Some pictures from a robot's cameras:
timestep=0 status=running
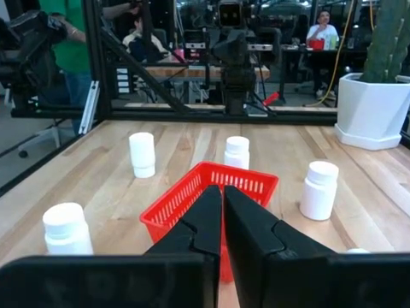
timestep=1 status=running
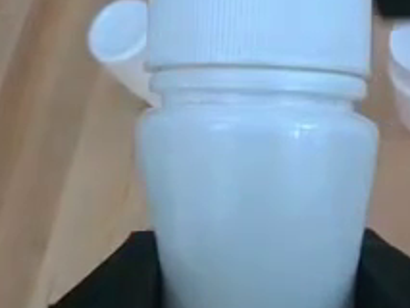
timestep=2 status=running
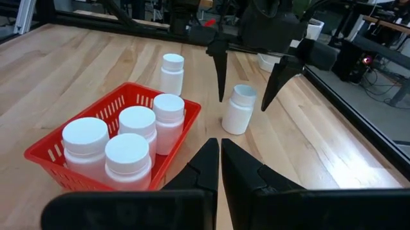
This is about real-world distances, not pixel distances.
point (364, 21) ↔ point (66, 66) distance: 422 centimetres
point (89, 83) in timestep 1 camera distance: 42 centimetres
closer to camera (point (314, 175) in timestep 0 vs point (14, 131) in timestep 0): Point (314, 175) in timestep 0
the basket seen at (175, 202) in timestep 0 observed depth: 33 centimetres
